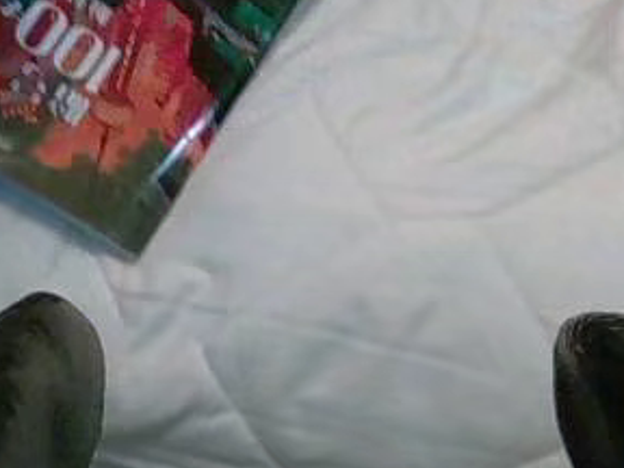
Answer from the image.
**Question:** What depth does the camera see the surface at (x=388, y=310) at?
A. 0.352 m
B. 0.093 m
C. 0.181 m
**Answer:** A

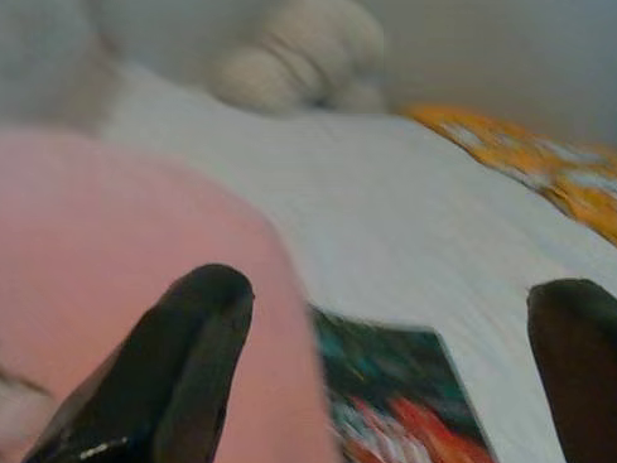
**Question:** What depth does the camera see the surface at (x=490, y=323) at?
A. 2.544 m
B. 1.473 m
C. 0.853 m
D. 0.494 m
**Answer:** D

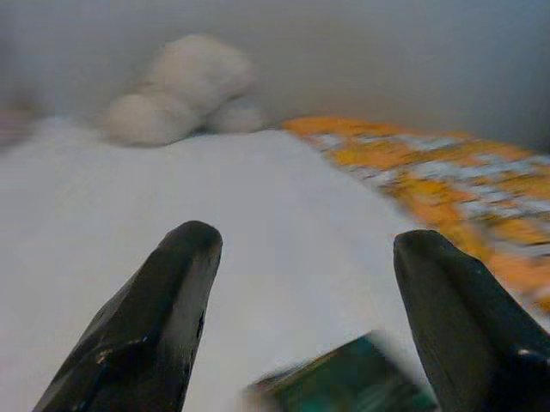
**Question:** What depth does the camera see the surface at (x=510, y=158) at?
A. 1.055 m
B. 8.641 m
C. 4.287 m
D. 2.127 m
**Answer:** A

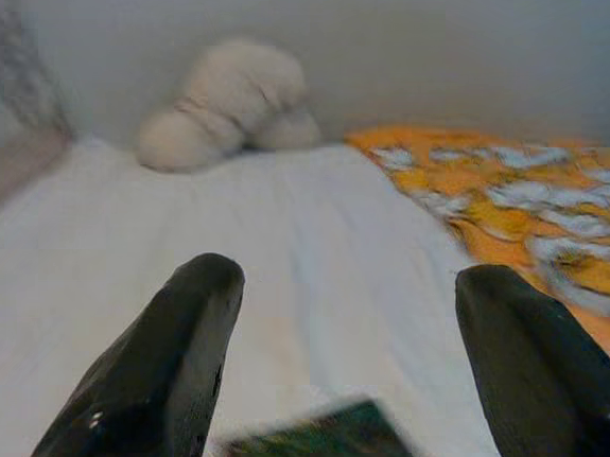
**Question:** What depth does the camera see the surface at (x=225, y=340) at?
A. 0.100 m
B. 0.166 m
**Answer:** A

